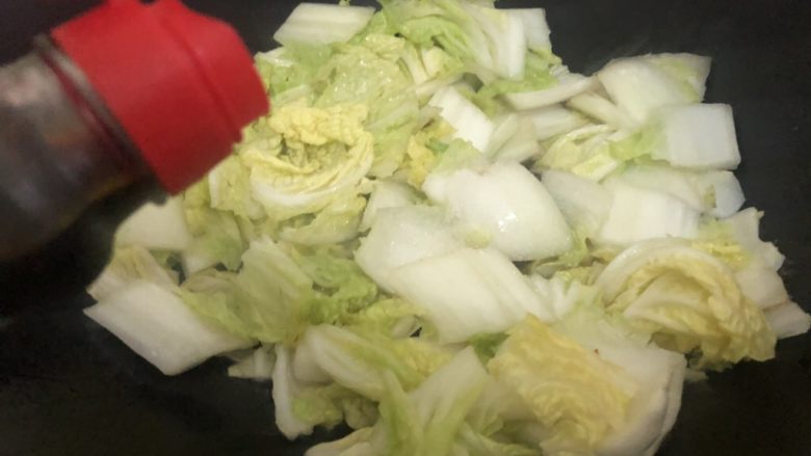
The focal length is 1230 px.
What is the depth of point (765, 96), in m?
0.349
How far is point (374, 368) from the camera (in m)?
0.314
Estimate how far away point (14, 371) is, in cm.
30.7
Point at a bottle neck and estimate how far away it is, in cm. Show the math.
Position in the image: (99, 126)
Opposite edges: (45, 36), (124, 186)
Span in the image = sqrt((124 - 45)^2 + (186 - 36)^2) = 170 px
Actual span: about 3.3 cm
Depth = focal length * actual span / span in the image = 1230 * 3.3 / 170 = 23.9 cm
